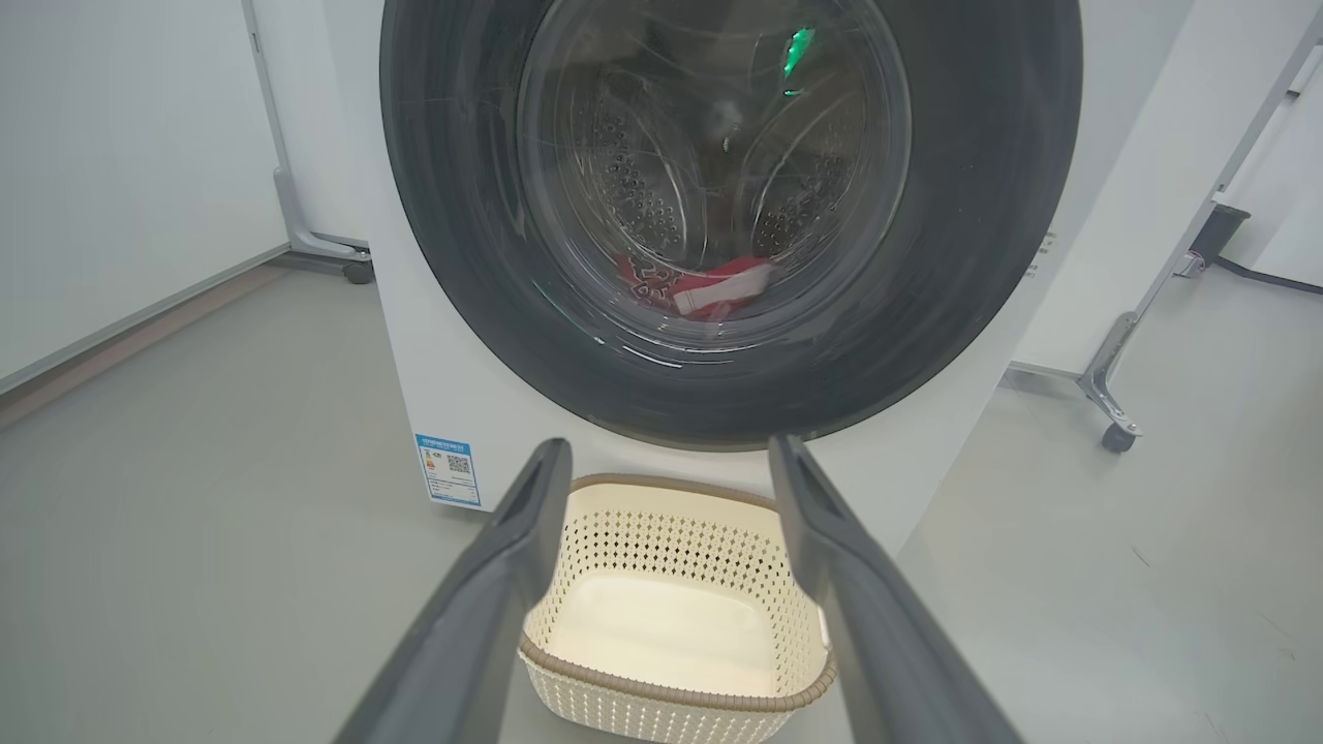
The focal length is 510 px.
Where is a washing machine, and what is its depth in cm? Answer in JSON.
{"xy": [709, 197], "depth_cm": 36.0}
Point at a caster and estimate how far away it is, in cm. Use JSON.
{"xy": [1118, 437], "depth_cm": 79.3}
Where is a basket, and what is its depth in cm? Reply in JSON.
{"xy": [673, 649], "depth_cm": 46.7}
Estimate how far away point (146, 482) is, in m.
0.526
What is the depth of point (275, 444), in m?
0.589
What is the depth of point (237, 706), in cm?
37.8
